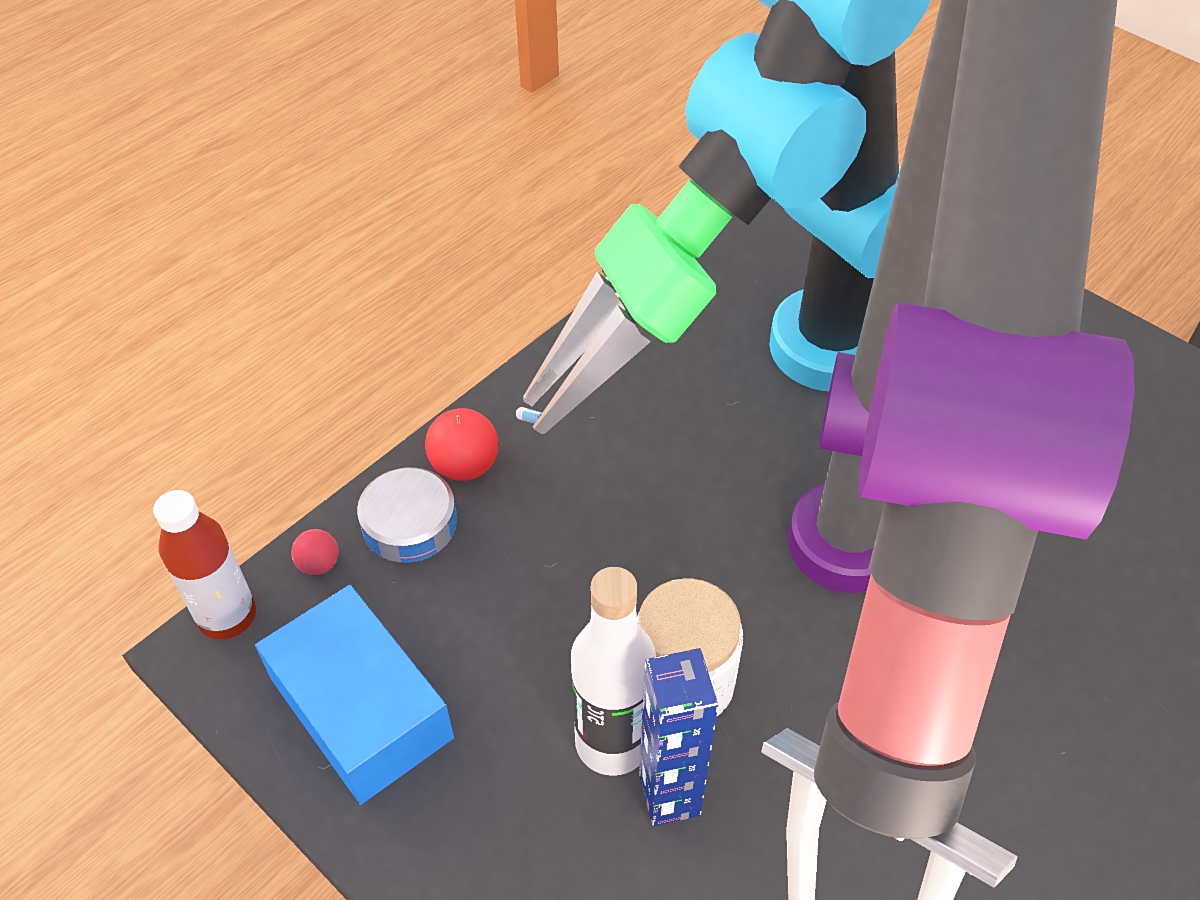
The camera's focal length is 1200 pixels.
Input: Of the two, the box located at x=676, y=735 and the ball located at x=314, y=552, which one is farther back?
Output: The ball is the farther one.
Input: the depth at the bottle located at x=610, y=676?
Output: Estimated at 82.3cm.
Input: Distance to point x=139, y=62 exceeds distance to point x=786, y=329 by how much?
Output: Close to 145.8cm.
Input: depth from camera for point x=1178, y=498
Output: 110.1cm or so.
